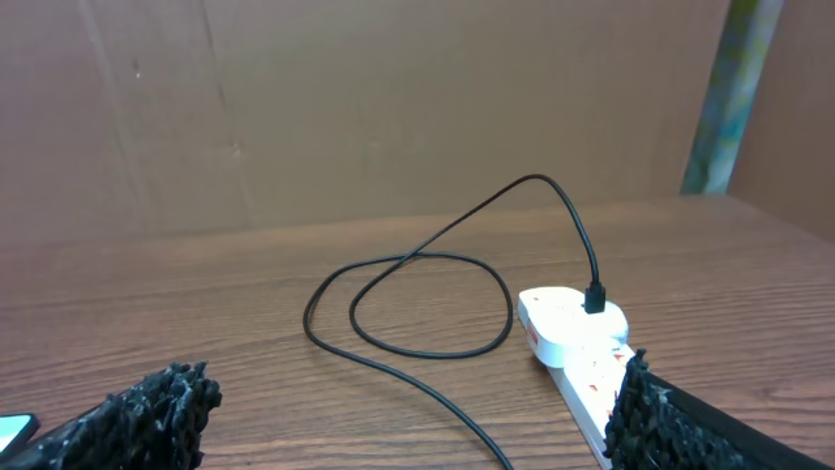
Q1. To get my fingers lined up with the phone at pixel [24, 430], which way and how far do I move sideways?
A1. 0.283 m to the left.

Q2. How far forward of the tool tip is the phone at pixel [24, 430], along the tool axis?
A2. 0.144 m.

